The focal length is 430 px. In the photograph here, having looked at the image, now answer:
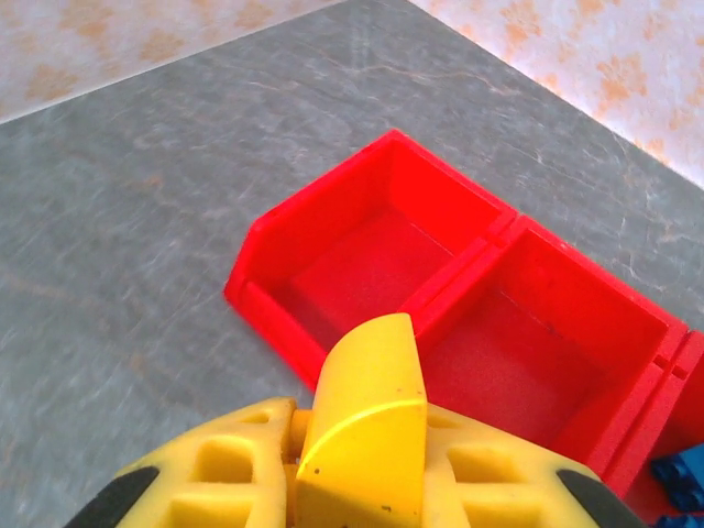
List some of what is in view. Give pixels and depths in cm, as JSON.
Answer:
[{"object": "yellow brick", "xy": [369, 408], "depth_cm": 6.1}]

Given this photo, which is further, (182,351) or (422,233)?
(422,233)

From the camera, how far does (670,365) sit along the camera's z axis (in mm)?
239

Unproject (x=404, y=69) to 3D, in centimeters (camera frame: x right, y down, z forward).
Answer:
(5.8, -23.1, 52.0)

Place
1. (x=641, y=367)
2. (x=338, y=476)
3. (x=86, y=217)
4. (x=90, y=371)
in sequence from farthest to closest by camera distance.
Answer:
(x=86, y=217) > (x=90, y=371) > (x=641, y=367) > (x=338, y=476)

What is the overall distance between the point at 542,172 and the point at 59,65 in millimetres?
569

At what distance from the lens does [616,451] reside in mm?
215

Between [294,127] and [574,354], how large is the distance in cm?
34.2

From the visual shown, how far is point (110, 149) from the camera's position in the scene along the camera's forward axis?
432 mm

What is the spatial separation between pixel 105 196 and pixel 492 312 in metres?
0.361

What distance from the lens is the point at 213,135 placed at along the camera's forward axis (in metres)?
0.447

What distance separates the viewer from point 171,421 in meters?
0.291

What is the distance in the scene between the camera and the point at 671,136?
17.72 inches

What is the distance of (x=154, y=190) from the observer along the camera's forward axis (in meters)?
0.403

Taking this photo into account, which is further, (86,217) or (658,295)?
(86,217)

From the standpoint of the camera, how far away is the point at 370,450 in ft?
0.200

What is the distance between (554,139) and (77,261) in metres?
0.478

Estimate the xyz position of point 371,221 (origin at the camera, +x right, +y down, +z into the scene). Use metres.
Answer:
(0.013, -0.035, 0.385)
